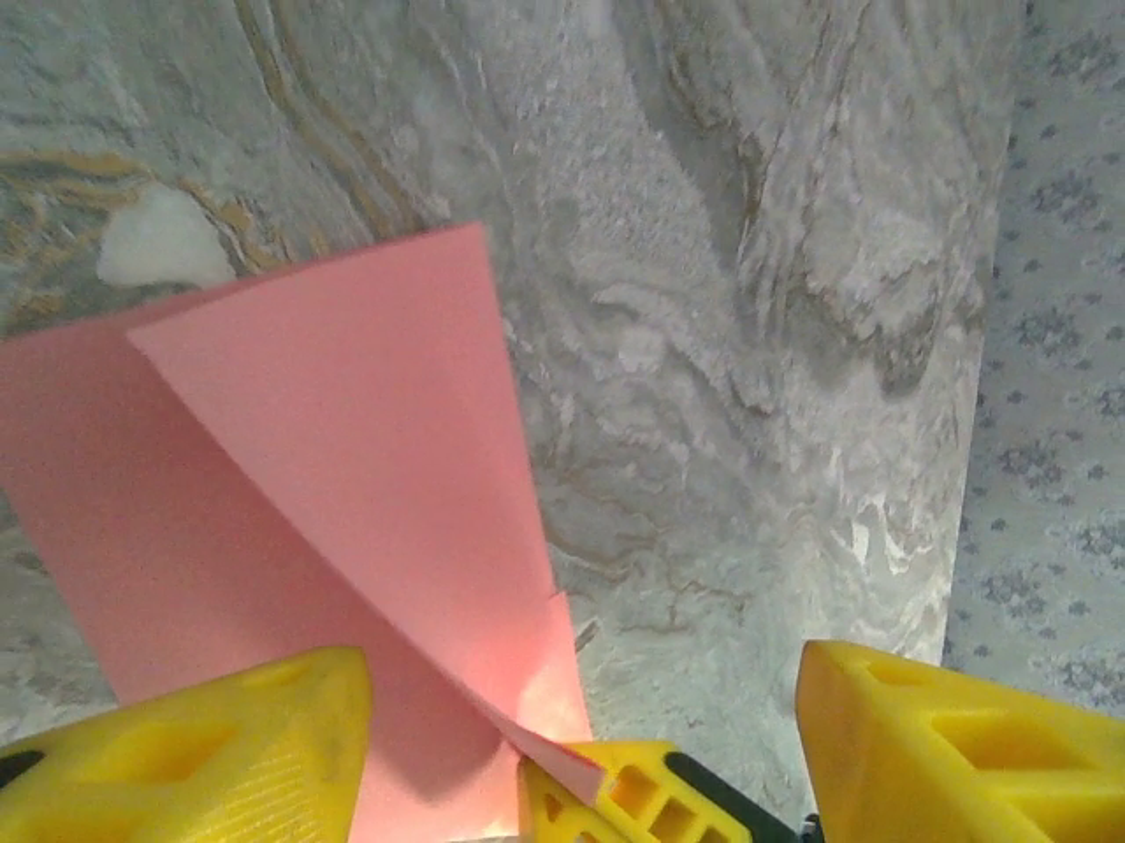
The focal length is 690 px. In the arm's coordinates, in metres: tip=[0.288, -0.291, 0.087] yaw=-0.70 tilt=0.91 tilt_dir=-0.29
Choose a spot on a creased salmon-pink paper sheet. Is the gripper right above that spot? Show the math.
Creased salmon-pink paper sheet: at (259, 469)
Where the gripper would land: (310, 565)
Offset right in the image ≈ -0.010 m
Offset up in the image ≈ 0.021 m
Image right, in the arm's axes = (cos(yaw), sin(yaw)) = (cos(-0.70), sin(-0.70)) = (0.765, -0.644)
Image up, in the arm's axes = (-sin(yaw), cos(yaw)) = (0.644, 0.765)
Move = offset right * image right + offset up * image up = -0.010 * (0.765, -0.644) + 0.021 * (0.644, 0.765) = (0.006, 0.023) m
Goal = tip + move = (0.288, -0.291) + (0.006, 0.023) = (0.294, -0.268) m
Length of the move = sqrt(0.006^2 + 0.023^2) = 0.024 m
Lined up (within 0.02 m)? 0.024 >= 0.02, so no
